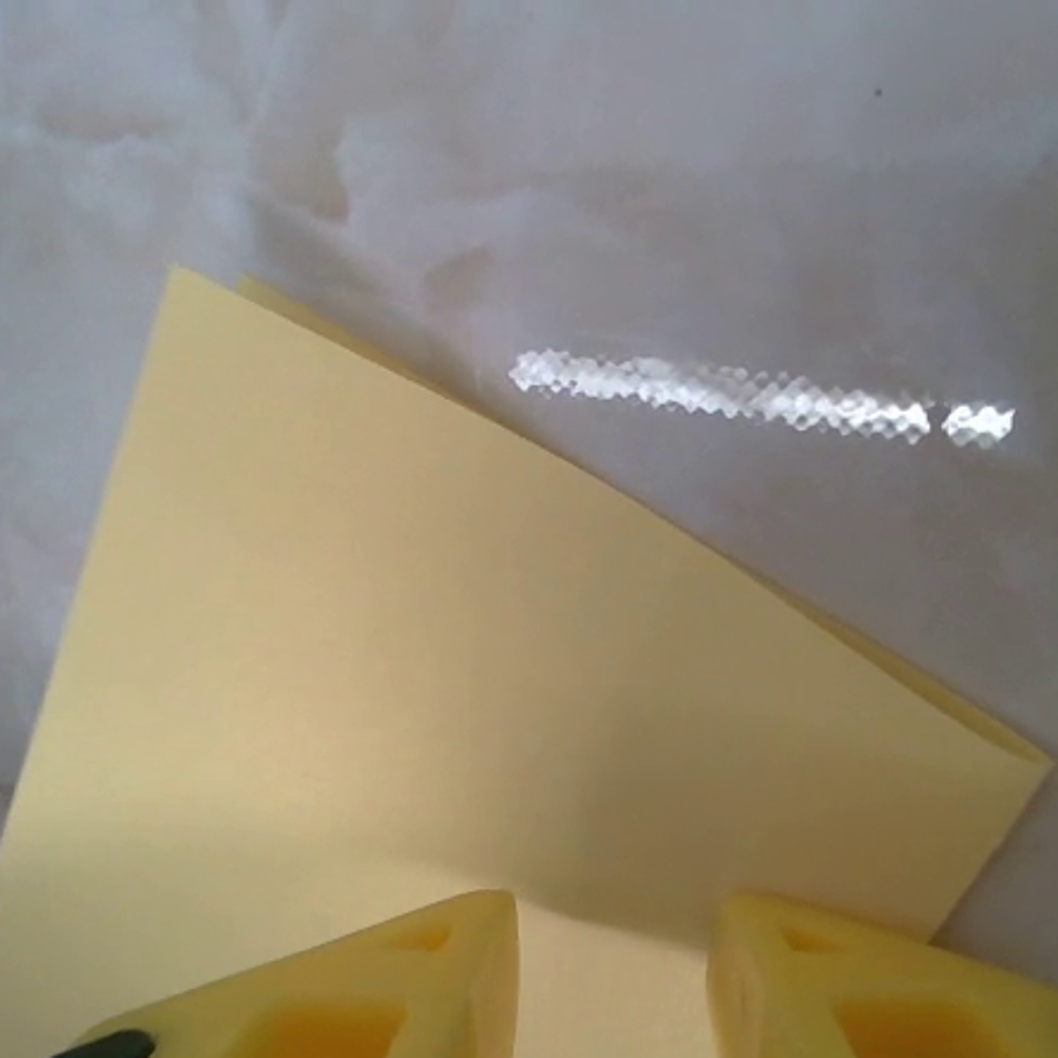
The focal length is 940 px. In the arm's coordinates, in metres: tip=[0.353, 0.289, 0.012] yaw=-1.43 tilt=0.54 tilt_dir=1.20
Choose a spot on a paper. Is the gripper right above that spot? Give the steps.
Paper: pixel (386, 664)
Going straight down, the gripper lands at: (639, 915)
Offset right in the picture ≈ -0.031 m
Offset up in the picture ≈ 0.024 m
Picture right, in the arm's axes = (cos(yaw), sin(yaw)) = (cos(-1.43), sin(-1.43)) = (0.140, -0.990)
Picture up, in the arm's axes = (-sin(yaw), cos(yaw)) = (0.990, 0.140)
Move = offset right × picture right + offset up × picture up = -0.031 × (0.140, -0.990) + 0.024 × (0.990, 0.140) = (0.019, 0.034) m
Target = tip + move = (0.353, 0.289) + (0.019, 0.034) = (0.372, 0.323) m
Length of the move = √(0.019² + 0.034²) = 0.039 m
Lined up (within 0.02 m)? 0.039 ≥ 0.02, so no
